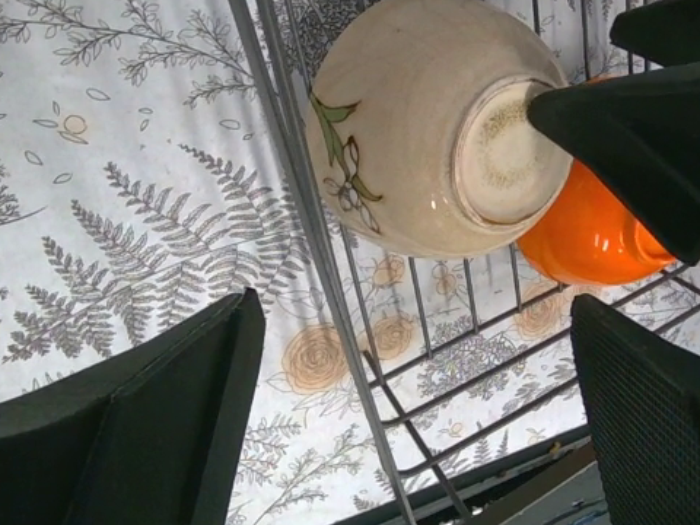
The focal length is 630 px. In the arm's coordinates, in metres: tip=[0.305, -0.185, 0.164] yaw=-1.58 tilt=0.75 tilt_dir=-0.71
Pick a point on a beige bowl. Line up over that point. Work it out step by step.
Beige bowl: at (442, 174)
Where the gripper would land: (235, 168)
Offset right in the picture: about 0.051 m
Offset up in the picture: about 0.009 m
Picture right, in the arm's axes = (cos(yaw), sin(yaw)) = (cos(-1.58), sin(-1.58)) = (-0.009, -1.000)
Picture up, in the arm's axes = (-sin(yaw), cos(yaw)) = (1.000, -0.009)
Move = offset right * picture right + offset up * picture up = 0.051 * (-0.009, -1.000) + 0.009 * (1.000, -0.009) = (0.009, -0.051) m
Goal = tip + move = (0.305, -0.185) + (0.009, -0.051) = (0.314, -0.236) m
Distance to move = sqrt(0.009^2 + (-0.051)^2) = 0.052 m
Already lined up (within 0.02 m)? 0.052 >= 0.02, so no
